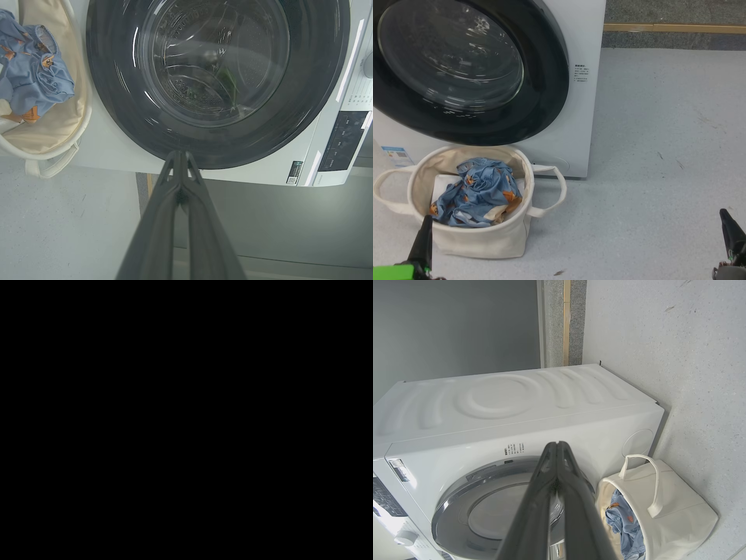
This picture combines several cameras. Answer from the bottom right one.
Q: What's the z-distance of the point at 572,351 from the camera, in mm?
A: 1048 mm
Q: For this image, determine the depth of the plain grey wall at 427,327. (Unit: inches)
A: 39.0 in
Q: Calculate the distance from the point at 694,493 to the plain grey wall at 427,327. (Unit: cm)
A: 135.8 cm
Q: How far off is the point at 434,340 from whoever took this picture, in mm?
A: 1033 mm
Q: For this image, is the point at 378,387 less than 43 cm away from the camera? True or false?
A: false
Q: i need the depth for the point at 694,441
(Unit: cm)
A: 49.5 cm
